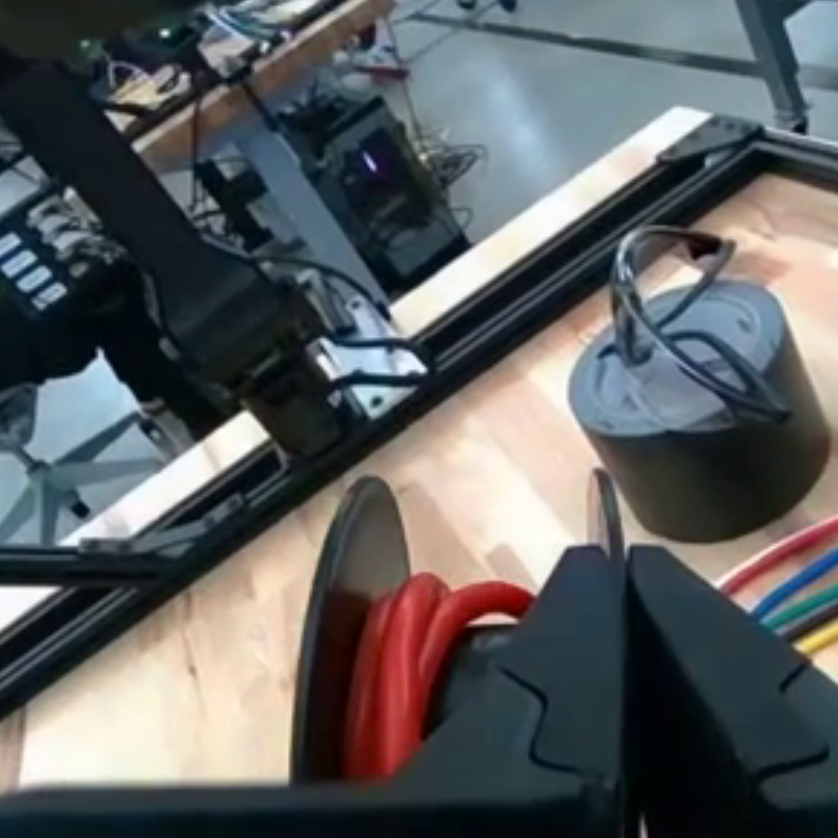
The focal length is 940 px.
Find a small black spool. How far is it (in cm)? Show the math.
Location: (692, 397)
Opposite edges: (618, 259), (770, 522)
Apparent size = sqrt((770 - 618)**2 + (522 - 259)**2) = 304 px
True size ~ 13.7 cm
Distance from the camera = focal length * true size / apparent size = 940 * 13.7 / 304 = 42.4 cm
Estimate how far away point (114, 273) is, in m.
2.078
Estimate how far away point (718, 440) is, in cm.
38.8
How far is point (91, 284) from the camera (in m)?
2.053
